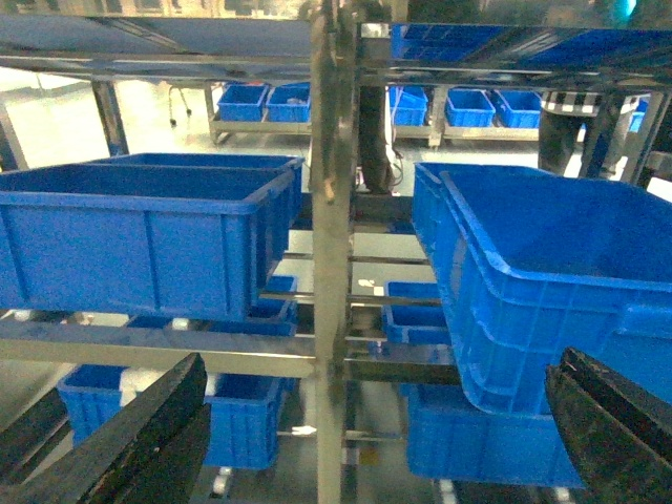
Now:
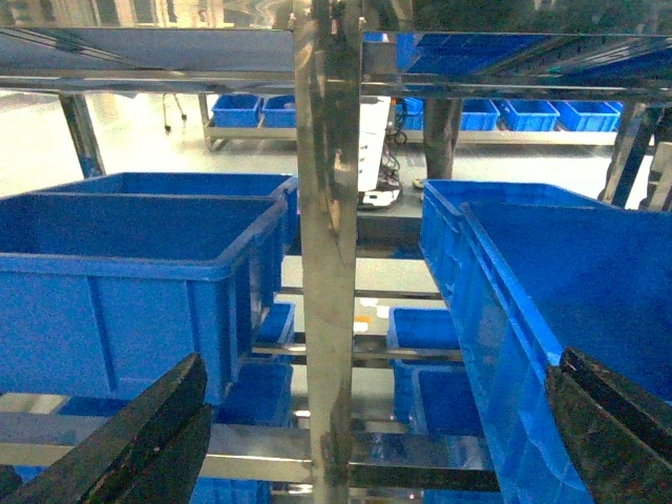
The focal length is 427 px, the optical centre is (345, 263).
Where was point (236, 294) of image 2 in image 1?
[257, 234]
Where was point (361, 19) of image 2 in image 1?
[354, 14]
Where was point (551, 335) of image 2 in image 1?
[491, 243]
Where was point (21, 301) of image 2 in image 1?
[89, 233]
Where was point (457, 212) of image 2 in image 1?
[438, 180]
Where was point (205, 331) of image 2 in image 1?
[233, 257]
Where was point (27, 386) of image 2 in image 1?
[89, 305]
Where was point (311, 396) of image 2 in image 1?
[316, 297]
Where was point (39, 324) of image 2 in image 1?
[102, 252]
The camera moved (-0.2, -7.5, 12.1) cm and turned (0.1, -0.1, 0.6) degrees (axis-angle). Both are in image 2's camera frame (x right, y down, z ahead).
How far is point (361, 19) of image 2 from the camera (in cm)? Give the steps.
Same point in image 1: (354, 14)
Lens distortion: small
Without the rotation = (354, 14) rotated by (-0.1, 0.1, -0.6) degrees = (352, 15)
Parallax in x = 352 - 361 = -9 px, too small to triangulate
Depth by eye: about 22.1 cm
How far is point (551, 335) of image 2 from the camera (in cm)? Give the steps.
Same point in image 1: (491, 243)
Lens distortion: small
Without the rotation = (491, 243) rotated by (-0.1, 0.1, -0.6) degrees = (492, 242)
Parallax in y = 242 - 335 = -93 px
Pixels from centre = 242 - 263 = -21 px
Depth = (focal length * move down - pixels from centre * move ahead) / parallax = (427 * (-7.5) - (-21) * 12.1) / (-93) = (-3202.5 - (-254.1)) / (-93) = -2948.4 / (-93) = 31.7 cm
